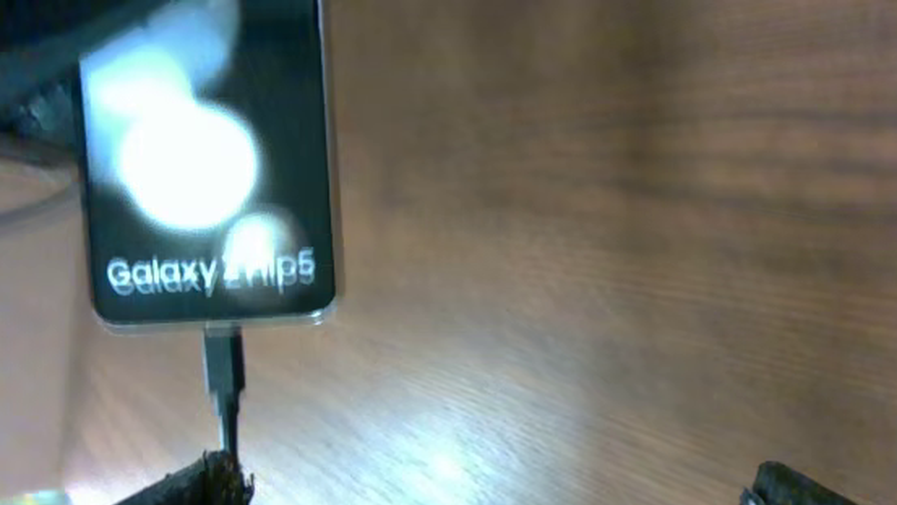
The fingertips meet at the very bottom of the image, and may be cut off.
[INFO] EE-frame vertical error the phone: 5.2 centimetres up.
